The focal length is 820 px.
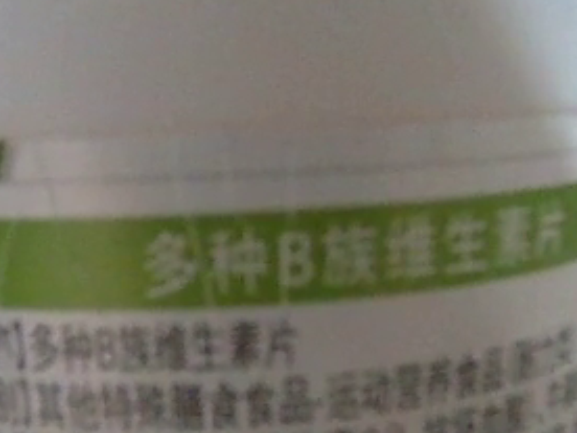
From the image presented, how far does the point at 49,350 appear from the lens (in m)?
0.042

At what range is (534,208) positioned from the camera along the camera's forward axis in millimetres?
47

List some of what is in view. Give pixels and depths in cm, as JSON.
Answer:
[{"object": "white bottle", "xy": [231, 101], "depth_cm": 4.2}]

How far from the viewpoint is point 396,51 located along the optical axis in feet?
0.141

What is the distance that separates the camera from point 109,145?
0.136 ft

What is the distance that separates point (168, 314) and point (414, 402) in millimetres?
14

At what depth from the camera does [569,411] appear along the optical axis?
1.98 inches

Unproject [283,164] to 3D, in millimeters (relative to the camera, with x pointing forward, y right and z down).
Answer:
(42, 0, -3)

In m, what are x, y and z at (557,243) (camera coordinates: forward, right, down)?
(0.048, 0.016, 0.002)

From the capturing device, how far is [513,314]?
0.151 ft

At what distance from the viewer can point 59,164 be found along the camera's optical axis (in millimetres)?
42

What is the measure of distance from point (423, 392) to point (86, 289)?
0.061 ft

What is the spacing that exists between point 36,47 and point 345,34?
0.016 metres

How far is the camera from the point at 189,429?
0.135 feet
